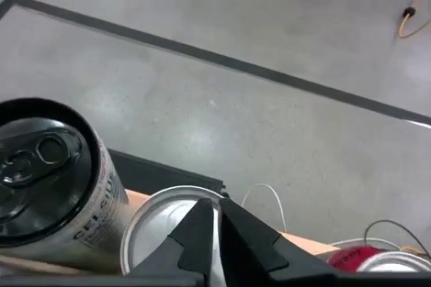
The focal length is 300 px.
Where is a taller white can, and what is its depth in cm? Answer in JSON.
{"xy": [29, 187], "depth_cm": 10.0}
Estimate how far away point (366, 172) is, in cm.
138.9
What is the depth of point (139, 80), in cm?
149.0
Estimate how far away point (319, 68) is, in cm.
163.0
